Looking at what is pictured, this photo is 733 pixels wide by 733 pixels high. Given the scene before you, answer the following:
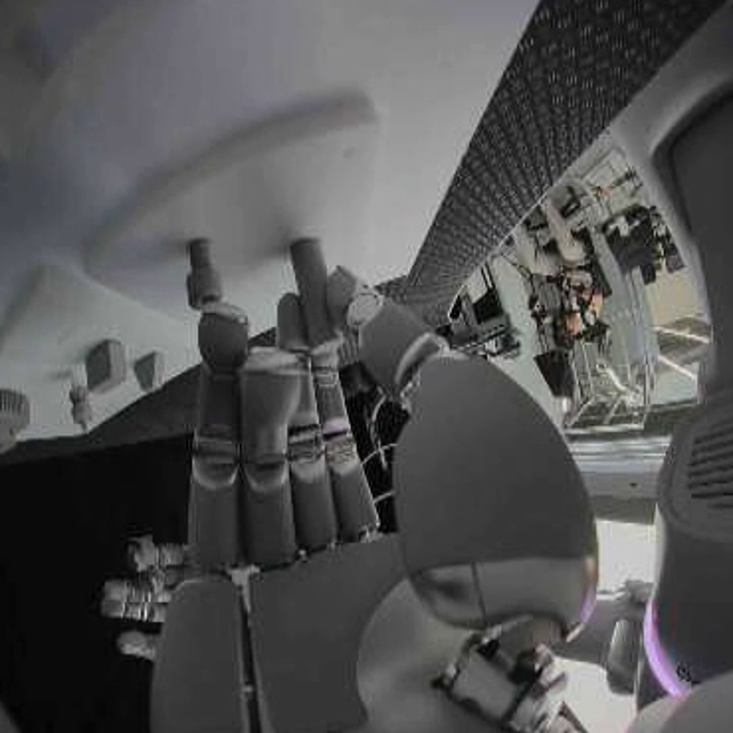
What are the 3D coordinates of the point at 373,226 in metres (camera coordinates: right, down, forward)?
(0.004, -0.064, 0.144)

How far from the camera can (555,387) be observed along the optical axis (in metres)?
2.028

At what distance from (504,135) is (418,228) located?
73 mm

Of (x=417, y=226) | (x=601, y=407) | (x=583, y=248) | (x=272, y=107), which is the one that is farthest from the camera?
(x=601, y=407)

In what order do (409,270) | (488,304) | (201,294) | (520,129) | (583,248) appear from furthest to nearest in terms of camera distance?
(583,248), (488,304), (409,270), (520,129), (201,294)

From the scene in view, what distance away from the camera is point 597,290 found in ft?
5.427

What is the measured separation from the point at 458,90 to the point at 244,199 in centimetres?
8.3

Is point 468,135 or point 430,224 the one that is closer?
point 468,135

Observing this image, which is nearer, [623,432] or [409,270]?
[409,270]

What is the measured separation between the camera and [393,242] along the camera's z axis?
173mm

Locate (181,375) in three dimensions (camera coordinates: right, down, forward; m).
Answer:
(-0.186, 0.005, 0.232)

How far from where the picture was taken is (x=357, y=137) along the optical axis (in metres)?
0.082

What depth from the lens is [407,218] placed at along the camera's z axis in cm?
15.0

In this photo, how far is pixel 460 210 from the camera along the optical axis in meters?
0.173

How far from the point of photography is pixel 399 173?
110 millimetres

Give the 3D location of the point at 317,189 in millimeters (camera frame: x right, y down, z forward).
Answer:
(-20, -57, 97)

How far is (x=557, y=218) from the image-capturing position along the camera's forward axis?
159.5 cm

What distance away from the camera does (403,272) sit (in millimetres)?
228

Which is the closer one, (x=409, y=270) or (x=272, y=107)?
(x=272, y=107)

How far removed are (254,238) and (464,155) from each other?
10.8 centimetres

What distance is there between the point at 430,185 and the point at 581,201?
246.8 centimetres

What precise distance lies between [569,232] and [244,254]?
7.519ft
